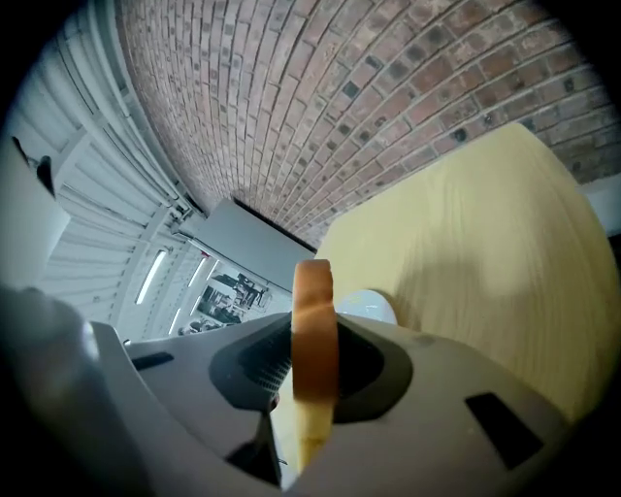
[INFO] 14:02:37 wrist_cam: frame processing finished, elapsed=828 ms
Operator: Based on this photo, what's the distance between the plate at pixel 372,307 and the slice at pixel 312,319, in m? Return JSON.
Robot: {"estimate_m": 0.15}
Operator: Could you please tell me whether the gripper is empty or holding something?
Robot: The gripper is holding something between its jaws.
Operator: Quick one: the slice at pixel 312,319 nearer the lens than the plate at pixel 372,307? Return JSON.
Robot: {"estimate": true}
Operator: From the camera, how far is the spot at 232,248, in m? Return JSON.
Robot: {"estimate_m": 1.36}
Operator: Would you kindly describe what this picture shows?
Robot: A wide-angle view from a gripper shows a thin brownish-orange object held over a pale wooden surface, with a brick wall and a room with ceiling lights beyond.
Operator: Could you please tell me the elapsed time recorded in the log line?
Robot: 828 ms
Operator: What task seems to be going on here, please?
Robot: Picking up or placing an object
